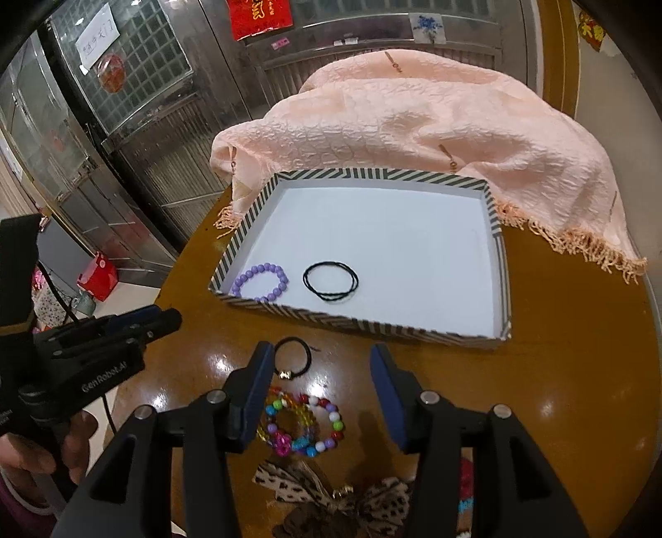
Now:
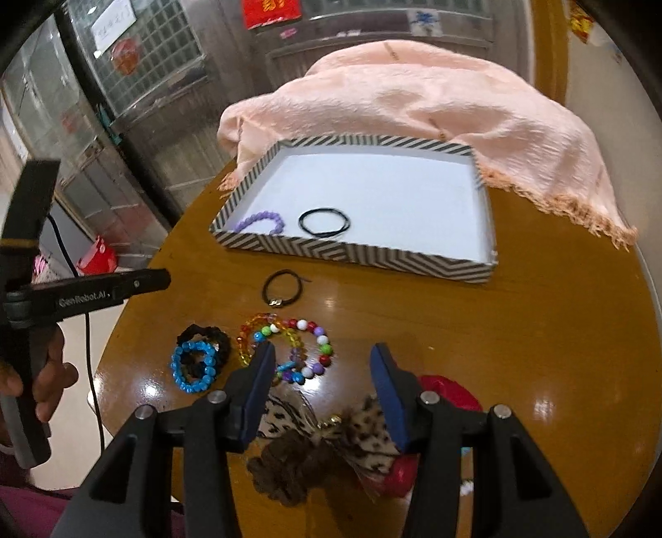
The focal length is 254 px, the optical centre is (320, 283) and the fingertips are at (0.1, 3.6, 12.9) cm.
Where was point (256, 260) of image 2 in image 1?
[261, 322]
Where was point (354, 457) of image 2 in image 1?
[366, 521]
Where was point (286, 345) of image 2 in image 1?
[299, 422]
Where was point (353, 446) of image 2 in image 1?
[365, 514]
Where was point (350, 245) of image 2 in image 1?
[361, 321]
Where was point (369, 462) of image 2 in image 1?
[378, 526]
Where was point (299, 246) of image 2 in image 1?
[306, 315]
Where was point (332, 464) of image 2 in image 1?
[347, 532]
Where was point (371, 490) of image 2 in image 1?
out of view
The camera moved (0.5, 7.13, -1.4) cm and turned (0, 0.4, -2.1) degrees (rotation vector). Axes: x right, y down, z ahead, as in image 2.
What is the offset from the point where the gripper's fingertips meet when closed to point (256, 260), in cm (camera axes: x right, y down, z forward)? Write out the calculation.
Match in image 1: (261, 322)
Lens distortion: small
With the camera's turn undone = (261, 322) rotated by (0, -0.4, 2.1) degrees = (258, 320)
Disparity in y = 320 - 260 = 60 px
Pixels from centre = 320 - 283 = 37 px
Depth = (focal length * move down - pixels from centre * move ahead) / disparity = (254 * 7.13 - 37 * (-1.4)) / 60 = (1811.02 - (-51.8)) / 60 = 1862.82 / 60 = 31.0 cm
Right of the camera = (x - centre x) * depth / focal length = (256 - 320) * 31.0 / 254 = -7.8 cm
Down from the camera = (y - centre y) * depth / focal length = (260 - 283) * 31.0 / 254 = -2.8 cm
Offset = (right, down, depth) - fingertips = (-7.8, -2.8, 31.0) - (0.1, 3.6, 12.9) = (-7.9, -6.4, 18.1) cm
Between the fingers? no
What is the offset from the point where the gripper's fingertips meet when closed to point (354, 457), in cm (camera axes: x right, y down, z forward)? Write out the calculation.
Match in image 1: (366, 521)
Lens distortion: too large to triangulate
Depth ~ 14.6 cm
Right of the camera ~ 2.4 cm
Down from the camera ~ 12.2 cm
Offset = (right, down, depth) - fingertips = (2.4, 12.2, 14.6) - (0.1, 3.6, 12.9) = (2.3, 8.6, 1.7) cm
Between the fingers? no
